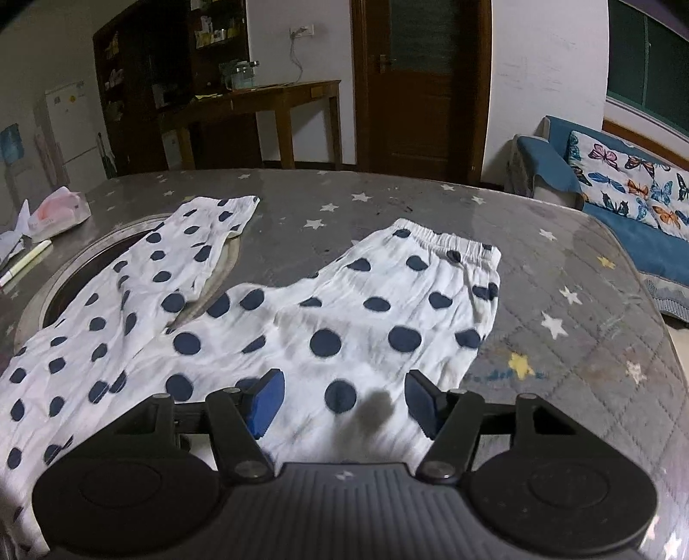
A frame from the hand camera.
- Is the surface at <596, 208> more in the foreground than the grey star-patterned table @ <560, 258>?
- No
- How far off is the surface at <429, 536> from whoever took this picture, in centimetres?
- The surface at <429, 536> sits about 4.1 centimetres away.
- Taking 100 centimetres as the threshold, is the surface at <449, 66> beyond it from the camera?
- Yes
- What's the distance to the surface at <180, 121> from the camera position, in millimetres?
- About 1441 millimetres.
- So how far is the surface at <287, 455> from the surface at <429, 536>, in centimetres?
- I'd say 13.2 centimetres.
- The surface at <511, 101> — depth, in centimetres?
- Approximately 145.9 centimetres.
